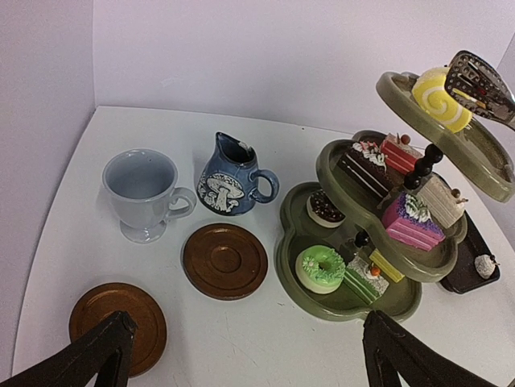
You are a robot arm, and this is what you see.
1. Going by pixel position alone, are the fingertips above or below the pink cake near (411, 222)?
below
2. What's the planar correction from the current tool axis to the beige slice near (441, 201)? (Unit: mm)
right by 250, then down by 54
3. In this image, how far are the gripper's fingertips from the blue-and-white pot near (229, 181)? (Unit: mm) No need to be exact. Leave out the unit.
286
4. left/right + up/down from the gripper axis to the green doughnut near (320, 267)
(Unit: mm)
right by 97, then down by 159
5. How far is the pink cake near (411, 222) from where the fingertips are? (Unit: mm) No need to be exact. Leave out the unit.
225
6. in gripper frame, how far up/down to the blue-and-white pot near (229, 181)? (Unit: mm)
down by 61
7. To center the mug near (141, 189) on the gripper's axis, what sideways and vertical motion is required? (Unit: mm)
left by 140, then down by 57
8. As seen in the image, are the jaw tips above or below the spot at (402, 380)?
above
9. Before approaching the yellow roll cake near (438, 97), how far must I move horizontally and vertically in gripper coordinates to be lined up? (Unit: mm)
right by 172, then up by 77
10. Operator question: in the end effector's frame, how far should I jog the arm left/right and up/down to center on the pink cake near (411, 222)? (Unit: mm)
right by 166, then down by 48
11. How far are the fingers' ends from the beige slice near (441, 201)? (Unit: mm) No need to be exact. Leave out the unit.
325
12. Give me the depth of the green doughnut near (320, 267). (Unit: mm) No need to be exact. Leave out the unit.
353
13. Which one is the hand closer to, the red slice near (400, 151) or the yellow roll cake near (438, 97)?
yellow roll cake
